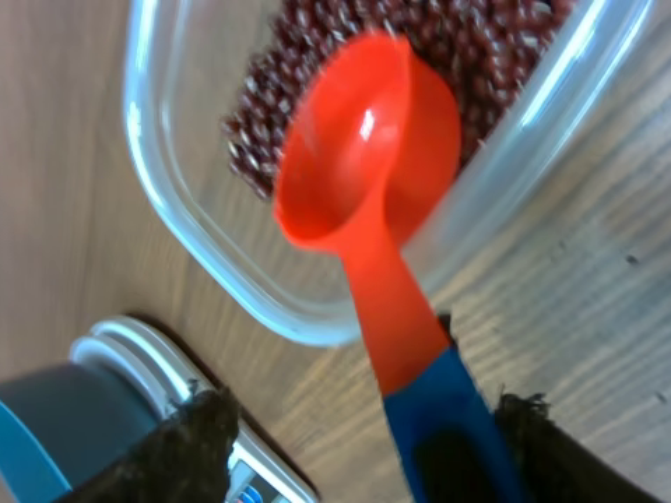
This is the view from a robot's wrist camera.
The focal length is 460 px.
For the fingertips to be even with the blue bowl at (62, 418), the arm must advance 124 millimetres.
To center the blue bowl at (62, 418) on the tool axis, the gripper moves 179 millimetres left and 127 millimetres down.
